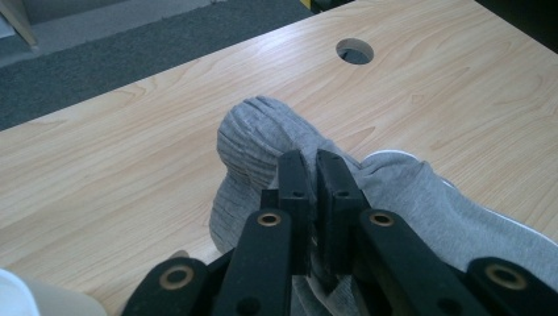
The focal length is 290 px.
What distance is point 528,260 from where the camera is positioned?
22.7 centimetres

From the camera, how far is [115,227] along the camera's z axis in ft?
0.784

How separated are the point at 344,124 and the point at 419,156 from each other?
0.083 metres

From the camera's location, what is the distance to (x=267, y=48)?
1.175ft

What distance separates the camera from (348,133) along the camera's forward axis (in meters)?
0.303

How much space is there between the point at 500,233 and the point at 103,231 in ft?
1.090

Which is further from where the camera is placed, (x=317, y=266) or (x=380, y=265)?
(x=317, y=266)

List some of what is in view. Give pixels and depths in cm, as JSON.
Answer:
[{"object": "ribbed cuff", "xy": [254, 141], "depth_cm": 14.9}]

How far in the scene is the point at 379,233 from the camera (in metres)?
0.066

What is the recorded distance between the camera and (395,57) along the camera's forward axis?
1.205ft

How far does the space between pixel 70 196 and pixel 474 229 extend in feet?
1.134

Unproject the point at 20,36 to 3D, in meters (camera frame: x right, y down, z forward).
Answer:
(-0.995, -0.467, 1.090)

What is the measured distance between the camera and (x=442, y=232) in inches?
8.71

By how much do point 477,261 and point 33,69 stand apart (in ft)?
4.761

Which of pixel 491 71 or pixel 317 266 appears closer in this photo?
pixel 317 266

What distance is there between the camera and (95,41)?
3.818 ft

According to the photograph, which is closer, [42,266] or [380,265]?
[380,265]

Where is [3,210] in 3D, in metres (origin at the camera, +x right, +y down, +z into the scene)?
(-0.233, 0.044, 0.240)
